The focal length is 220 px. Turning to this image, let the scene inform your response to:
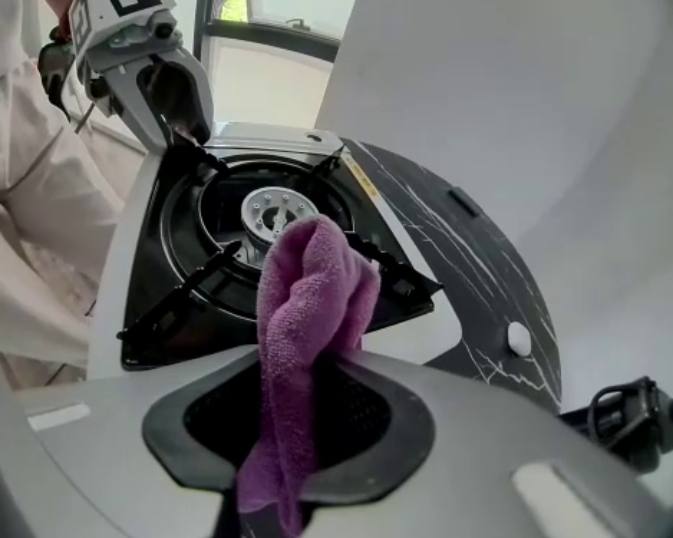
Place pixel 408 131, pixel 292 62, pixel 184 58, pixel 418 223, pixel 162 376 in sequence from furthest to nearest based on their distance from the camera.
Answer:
pixel 292 62 → pixel 408 131 → pixel 418 223 → pixel 184 58 → pixel 162 376

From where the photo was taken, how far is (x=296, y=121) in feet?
3.63

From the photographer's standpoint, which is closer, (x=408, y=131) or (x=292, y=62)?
(x=408, y=131)

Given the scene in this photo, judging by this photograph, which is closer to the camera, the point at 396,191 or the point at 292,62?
the point at 396,191

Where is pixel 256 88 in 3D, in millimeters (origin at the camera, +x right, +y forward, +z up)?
(-442, 969, 1091)

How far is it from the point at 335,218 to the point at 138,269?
0.16 meters

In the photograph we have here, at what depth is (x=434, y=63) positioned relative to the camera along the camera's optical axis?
51.4 centimetres

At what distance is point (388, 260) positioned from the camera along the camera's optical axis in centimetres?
16.2

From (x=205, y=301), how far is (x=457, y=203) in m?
0.62

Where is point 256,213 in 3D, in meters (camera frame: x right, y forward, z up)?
(-0.066, 0.166, 0.046)

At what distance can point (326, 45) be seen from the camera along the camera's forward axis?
2.372 ft

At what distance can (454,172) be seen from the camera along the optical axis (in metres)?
0.79

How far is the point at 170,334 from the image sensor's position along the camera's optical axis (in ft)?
0.31

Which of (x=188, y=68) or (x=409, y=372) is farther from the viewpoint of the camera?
(x=188, y=68)

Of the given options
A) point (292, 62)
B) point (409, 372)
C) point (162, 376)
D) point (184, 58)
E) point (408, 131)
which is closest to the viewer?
point (162, 376)

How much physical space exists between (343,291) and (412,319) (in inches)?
3.78

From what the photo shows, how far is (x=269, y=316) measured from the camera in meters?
0.09

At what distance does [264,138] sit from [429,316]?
10.37 inches

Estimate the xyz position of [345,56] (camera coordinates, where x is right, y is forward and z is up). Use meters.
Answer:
(0.068, 0.541, 0.713)

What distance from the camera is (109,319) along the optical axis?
8.0 centimetres

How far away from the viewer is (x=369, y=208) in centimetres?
22.4

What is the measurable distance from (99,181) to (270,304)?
0.46m

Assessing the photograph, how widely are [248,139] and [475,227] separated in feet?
1.77
